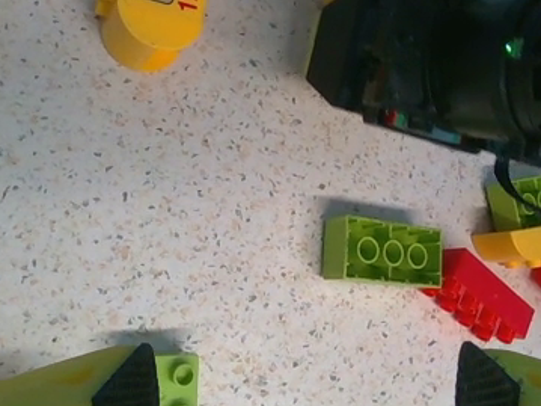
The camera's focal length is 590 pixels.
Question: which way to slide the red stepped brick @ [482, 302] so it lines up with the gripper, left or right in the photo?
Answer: left

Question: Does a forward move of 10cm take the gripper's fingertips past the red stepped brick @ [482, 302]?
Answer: no

